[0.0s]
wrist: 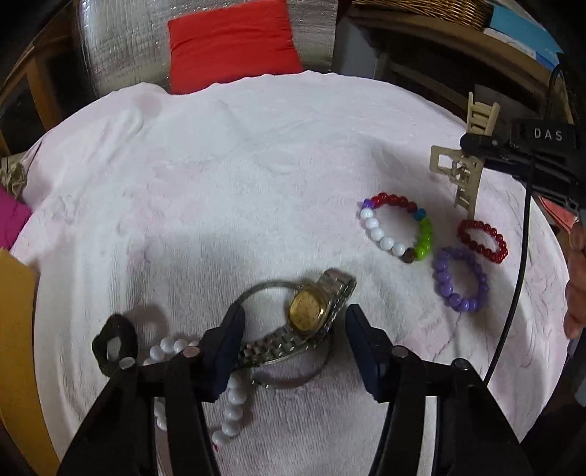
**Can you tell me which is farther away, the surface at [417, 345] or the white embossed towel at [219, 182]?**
the white embossed towel at [219, 182]

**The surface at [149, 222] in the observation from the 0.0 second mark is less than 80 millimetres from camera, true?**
no

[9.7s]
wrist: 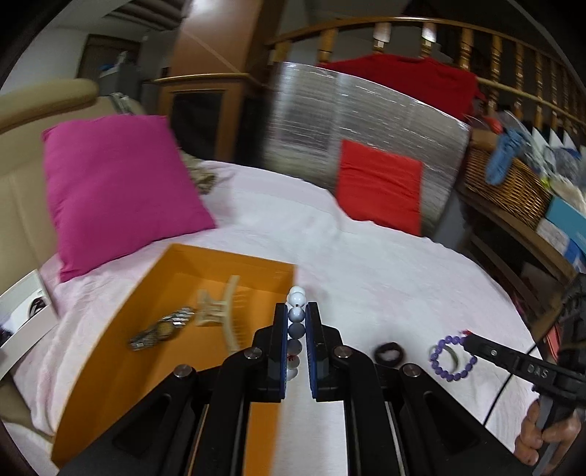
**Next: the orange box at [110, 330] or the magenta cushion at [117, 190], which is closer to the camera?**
the orange box

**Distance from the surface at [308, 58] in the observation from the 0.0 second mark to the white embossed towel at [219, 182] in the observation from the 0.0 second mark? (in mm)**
846 millimetres

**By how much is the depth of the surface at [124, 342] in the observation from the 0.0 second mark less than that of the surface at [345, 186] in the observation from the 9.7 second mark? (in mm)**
778 millimetres

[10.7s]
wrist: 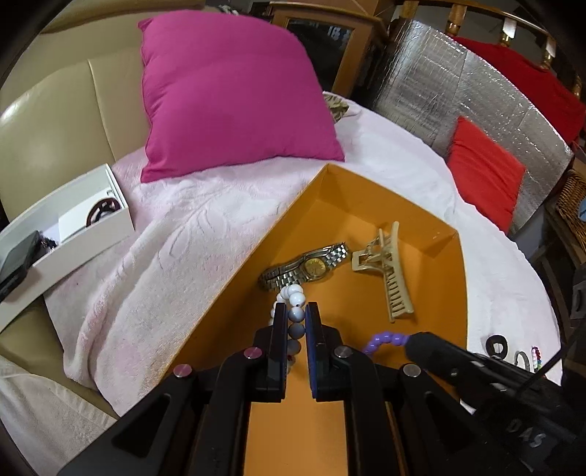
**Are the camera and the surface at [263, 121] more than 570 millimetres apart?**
no

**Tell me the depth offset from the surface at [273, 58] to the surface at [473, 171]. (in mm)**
332 millimetres

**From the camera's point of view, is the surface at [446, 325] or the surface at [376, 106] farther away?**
the surface at [376, 106]

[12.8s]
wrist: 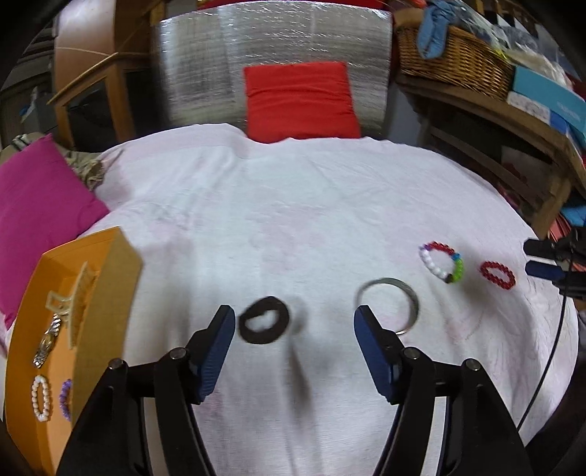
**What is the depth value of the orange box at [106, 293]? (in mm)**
159 millimetres

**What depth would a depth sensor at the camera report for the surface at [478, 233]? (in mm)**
275 millimetres

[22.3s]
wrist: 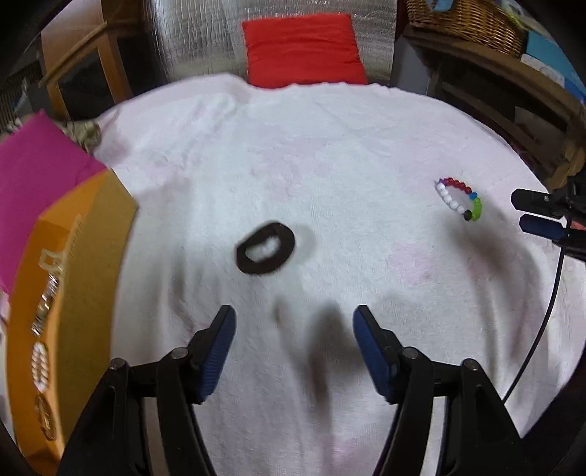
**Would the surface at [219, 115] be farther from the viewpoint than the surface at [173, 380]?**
yes

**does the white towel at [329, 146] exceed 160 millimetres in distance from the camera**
yes

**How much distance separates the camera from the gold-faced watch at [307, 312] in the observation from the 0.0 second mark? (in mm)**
114 millimetres

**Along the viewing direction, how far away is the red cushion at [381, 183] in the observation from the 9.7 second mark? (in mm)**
871 millimetres

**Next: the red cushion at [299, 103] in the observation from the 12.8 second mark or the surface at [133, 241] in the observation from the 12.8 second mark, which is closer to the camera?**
the surface at [133, 241] in the observation from the 12.8 second mark

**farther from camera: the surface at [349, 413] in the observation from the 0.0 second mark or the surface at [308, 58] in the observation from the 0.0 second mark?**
the surface at [308, 58] in the observation from the 0.0 second mark

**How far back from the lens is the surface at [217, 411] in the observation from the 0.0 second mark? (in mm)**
95 millimetres

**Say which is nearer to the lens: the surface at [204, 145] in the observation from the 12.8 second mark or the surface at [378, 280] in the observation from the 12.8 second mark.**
the surface at [378, 280] in the observation from the 12.8 second mark

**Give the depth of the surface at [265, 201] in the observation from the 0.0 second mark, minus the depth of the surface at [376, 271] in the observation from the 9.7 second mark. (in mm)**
-312 millimetres

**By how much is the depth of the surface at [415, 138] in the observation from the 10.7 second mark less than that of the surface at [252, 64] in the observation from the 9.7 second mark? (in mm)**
152 millimetres

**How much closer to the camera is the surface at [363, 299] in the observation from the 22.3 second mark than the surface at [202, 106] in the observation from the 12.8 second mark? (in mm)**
626 millimetres

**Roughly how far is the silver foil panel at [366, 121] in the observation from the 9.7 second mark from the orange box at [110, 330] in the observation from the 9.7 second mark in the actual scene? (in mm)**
1123 millimetres

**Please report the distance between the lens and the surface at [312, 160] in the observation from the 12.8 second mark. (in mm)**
452 millimetres

